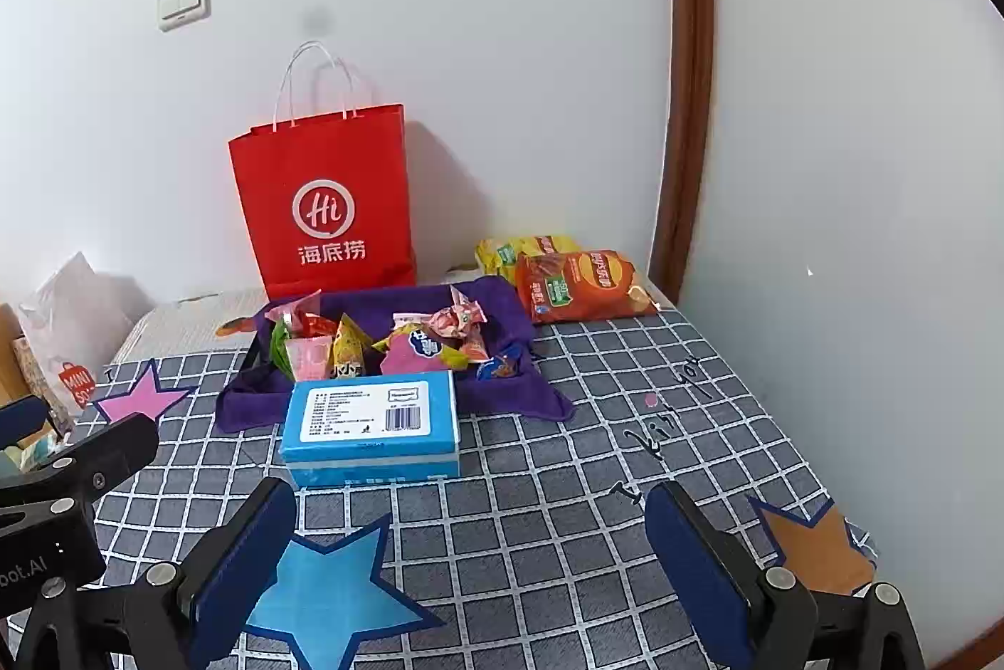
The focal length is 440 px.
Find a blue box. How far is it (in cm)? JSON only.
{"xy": [365, 429], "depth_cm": 36.3}
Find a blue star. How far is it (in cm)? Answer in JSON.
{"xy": [329, 599], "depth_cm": 28.8}
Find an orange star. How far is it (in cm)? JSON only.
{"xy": [816, 548], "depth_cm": 28.5}
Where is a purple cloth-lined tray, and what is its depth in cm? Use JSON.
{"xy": [255, 397], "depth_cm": 42.4}
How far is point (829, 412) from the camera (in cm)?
44.3
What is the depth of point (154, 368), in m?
0.508
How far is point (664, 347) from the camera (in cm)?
54.1
